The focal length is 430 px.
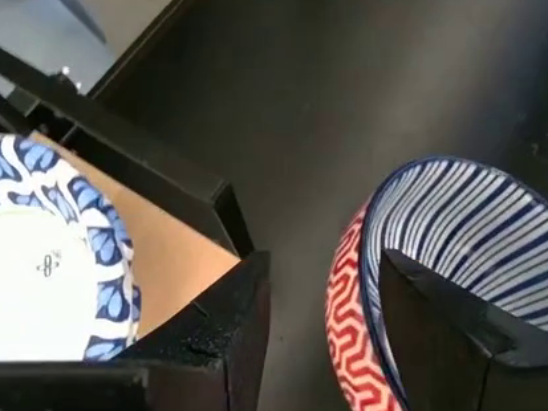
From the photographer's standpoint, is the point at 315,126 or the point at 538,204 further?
the point at 315,126

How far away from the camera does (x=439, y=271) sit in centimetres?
18.7

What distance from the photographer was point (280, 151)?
0.354m

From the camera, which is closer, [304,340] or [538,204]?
[538,204]

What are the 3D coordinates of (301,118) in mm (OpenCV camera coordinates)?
(24, -73, 364)

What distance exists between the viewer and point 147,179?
34.9 cm

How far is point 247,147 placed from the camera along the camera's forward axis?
35.7cm

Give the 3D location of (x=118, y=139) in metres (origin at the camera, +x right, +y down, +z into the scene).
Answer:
(-0.057, -0.024, 0.161)

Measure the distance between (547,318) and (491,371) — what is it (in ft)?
0.478

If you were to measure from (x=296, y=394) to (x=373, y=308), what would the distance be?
0.608 ft

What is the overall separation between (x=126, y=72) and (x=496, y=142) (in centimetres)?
32.7

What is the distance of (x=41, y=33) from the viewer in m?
0.600

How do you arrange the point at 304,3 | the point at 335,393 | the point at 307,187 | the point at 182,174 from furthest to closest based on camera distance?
the point at 304,3
the point at 307,187
the point at 335,393
the point at 182,174

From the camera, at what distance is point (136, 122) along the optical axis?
0.373m

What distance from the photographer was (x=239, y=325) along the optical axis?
0.069 meters

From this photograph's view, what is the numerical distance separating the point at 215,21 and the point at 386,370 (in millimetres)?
375

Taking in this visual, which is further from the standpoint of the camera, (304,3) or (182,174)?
(304,3)

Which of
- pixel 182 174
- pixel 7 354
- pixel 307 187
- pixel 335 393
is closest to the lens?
pixel 182 174

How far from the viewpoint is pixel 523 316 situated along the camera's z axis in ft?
0.586

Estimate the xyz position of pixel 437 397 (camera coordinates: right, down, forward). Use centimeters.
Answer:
(2.8, 3.3, 7.4)

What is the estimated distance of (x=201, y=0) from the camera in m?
0.420

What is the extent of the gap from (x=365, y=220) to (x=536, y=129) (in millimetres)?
279

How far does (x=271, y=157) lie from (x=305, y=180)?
0.115ft
